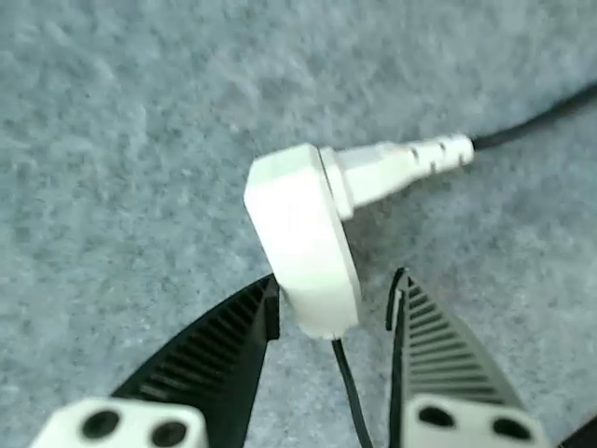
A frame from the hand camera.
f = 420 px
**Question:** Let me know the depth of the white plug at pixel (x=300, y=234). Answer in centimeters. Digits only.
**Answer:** 10.8

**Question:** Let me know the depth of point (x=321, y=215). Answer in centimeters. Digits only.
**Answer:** 10.5

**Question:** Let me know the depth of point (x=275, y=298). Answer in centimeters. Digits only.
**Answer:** 11.6

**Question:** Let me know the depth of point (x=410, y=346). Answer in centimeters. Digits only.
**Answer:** 9.4

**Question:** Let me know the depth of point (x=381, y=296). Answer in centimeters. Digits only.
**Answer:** 14.4

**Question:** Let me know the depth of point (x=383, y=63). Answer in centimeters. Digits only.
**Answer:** 11.2

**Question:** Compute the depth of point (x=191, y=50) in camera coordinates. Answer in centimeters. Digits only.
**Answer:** 11.3

